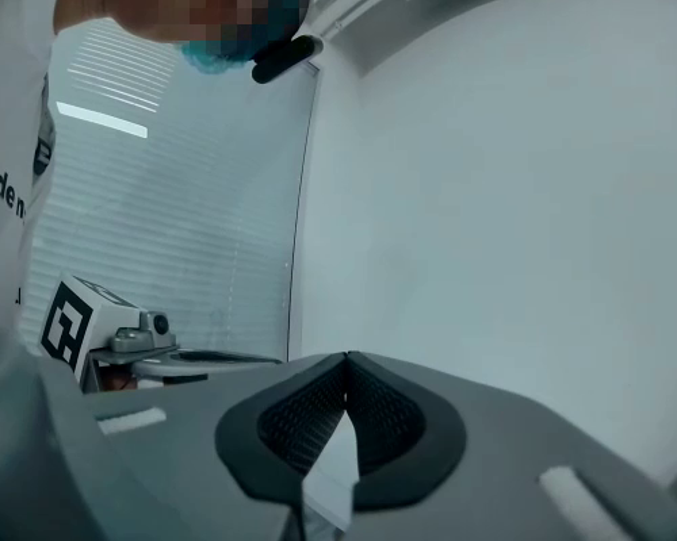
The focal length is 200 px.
Is it point column 259, row 190 or the blinds @ column 176, row 226 that's farther from the camera?
Point column 259, row 190

Is it point column 214, row 180 or point column 433, row 76 that's farther from the camera?
Point column 433, row 76

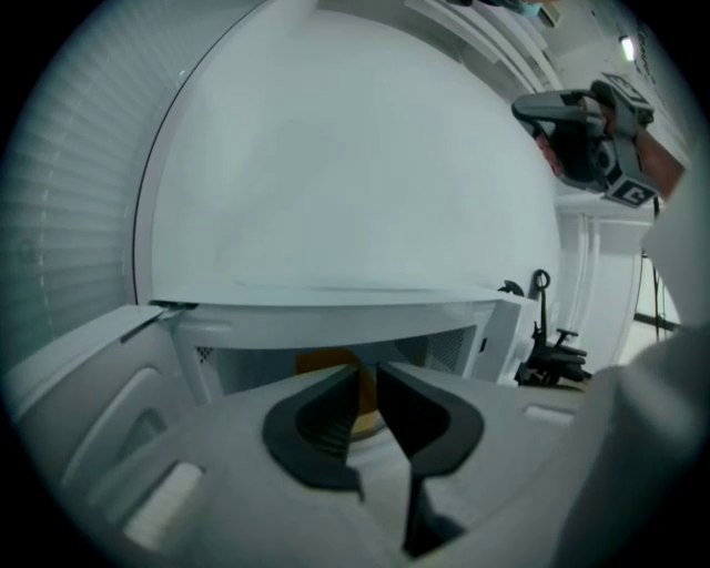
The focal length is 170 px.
Is it point column 492, row 233 or point column 371, row 146 that's farther from the camera?
Point column 492, row 233

Is it point column 456, row 314 or point column 314, row 155 that's farther from the camera?
Point column 314, row 155

